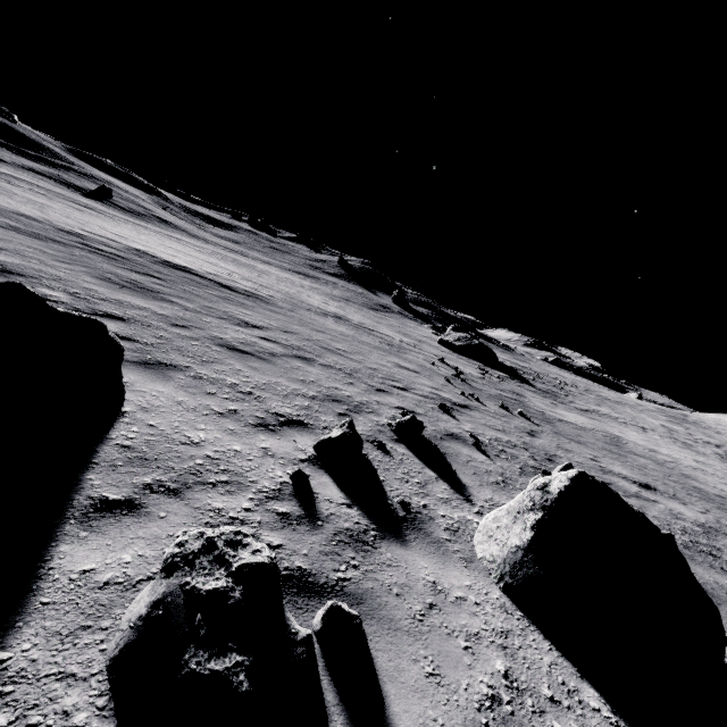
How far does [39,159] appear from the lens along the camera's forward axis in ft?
144

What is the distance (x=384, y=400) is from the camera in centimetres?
840

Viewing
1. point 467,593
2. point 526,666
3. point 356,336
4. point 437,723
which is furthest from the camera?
point 356,336

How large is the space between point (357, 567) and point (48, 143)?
84.8m

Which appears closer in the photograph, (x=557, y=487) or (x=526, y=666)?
(x=526, y=666)

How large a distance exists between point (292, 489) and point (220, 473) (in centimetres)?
72

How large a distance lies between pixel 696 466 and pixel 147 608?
2524cm

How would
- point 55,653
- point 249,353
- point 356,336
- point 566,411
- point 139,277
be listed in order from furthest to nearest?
point 566,411 > point 356,336 > point 139,277 > point 249,353 > point 55,653

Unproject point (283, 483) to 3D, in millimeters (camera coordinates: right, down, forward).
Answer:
(-824, 1234, 3742)

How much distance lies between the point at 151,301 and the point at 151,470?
687 cm

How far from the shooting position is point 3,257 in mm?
7426

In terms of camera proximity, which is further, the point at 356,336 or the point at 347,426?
the point at 356,336

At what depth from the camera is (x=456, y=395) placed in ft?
40.5

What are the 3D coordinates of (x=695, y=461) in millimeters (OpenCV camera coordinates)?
(18867, 5579, 20641)

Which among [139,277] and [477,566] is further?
[139,277]

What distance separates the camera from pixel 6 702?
1473mm

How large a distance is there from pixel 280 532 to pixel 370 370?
7.98m

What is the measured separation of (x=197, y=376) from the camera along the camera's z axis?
217 inches

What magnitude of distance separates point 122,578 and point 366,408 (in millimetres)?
5403

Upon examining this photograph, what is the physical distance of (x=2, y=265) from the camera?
6.91 meters

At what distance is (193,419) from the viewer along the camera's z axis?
425 cm

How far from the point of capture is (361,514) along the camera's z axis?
378 centimetres

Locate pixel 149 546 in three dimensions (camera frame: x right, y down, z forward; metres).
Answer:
(-1.43, 1.22, 2.42)
